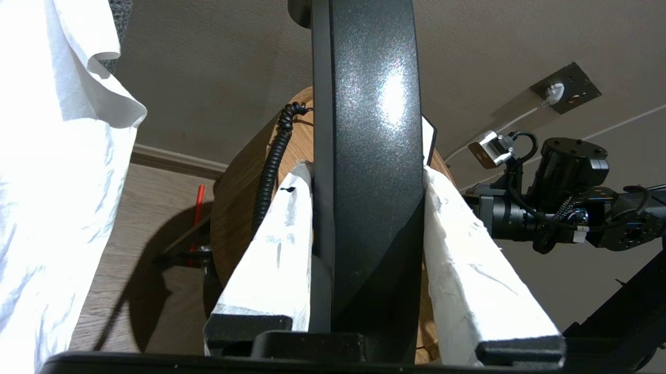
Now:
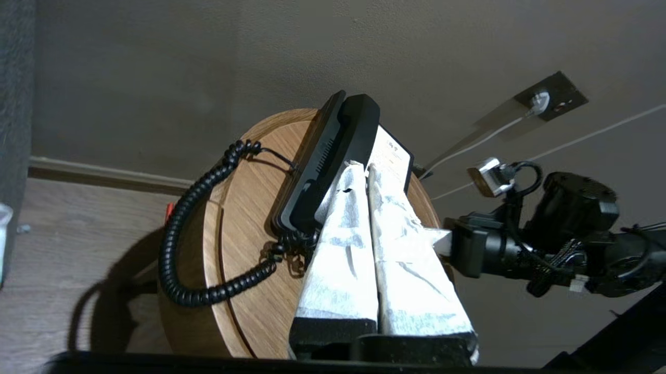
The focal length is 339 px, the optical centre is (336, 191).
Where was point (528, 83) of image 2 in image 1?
[544, 74]
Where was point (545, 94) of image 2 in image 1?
[560, 85]
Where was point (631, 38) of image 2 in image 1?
[643, 30]
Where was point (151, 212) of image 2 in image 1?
[184, 192]
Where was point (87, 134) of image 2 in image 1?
hidden
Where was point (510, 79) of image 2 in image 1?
[526, 69]
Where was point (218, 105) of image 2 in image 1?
[258, 86]
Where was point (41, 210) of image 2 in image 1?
hidden
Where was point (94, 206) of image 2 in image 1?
[135, 182]
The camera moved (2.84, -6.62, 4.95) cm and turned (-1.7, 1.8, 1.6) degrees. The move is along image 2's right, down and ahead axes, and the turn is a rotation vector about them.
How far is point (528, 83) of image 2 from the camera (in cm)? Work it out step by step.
Match in image 1: (544, 74)
Lens distortion: small
Without the rotation = (544, 74) rotated by (1.7, -1.8, -1.6) degrees = (528, 59)
Shift in y = 59 - 83 = -24 px
Pixels from centre = 59 - 191 = -132 px
Depth = (focal length * move down - pixels from centre * move ahead) / shift = (339 * (-6.62) - (-132) * 4.95) / (-24) = (-2244.18 - (-653.4)) / (-24) = -1590.78 / (-24) = 66.3 cm
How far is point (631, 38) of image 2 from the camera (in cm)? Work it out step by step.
Match in image 1: (643, 30)
Lens distortion: small
Without the rotation = (643, 30) rotated by (1.7, -1.8, -1.6) degrees = (624, 14)
Shift in y = 14 - 38 = -24 px
Pixels from centre = 14 - 191 = -177 px
Depth = (focal length * move down - pixels from centre * move ahead) / shift = (339 * (-6.62) - (-177) * 4.95) / (-24) = (-2244.18 - (-876.15)) / (-24) = -1368.03 / (-24) = 57.0 cm
